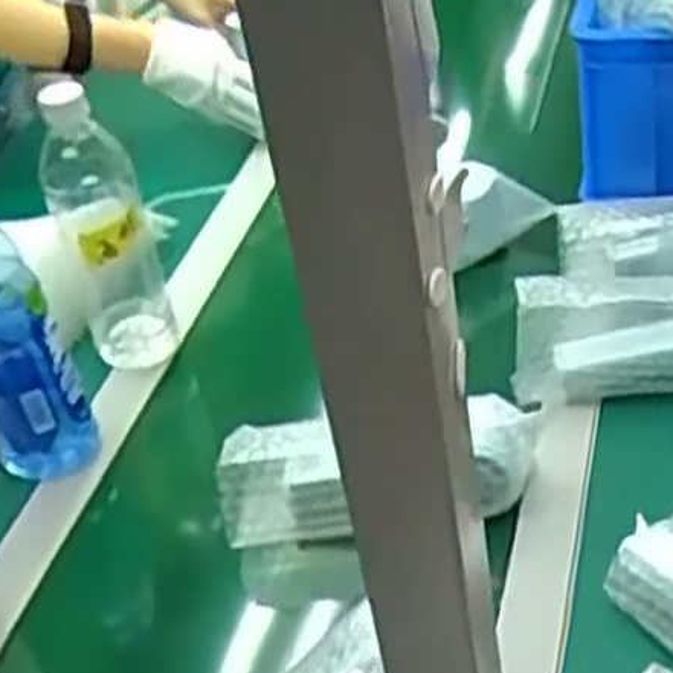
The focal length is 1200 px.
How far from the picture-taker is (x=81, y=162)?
3.001ft

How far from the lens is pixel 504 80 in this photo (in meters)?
1.856

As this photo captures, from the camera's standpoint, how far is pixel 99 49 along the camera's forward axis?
48.23 inches

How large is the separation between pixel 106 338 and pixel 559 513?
1.288 ft

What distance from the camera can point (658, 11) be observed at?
941 millimetres

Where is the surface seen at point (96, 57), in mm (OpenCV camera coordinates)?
(-228, -267, 1225)

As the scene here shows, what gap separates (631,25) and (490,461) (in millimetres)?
404

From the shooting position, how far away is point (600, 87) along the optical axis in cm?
97.6

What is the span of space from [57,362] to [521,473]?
0.331 meters

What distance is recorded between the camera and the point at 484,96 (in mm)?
1913

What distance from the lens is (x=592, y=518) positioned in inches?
30.93

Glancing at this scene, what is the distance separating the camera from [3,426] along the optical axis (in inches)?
33.55

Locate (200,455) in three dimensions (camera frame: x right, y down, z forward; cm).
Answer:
(-11.6, 10.3, 104.7)

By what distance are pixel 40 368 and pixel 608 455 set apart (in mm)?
385

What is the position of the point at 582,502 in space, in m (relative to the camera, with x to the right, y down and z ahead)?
(0.164, 0.111, 0.788)

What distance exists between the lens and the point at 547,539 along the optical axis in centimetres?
76.6
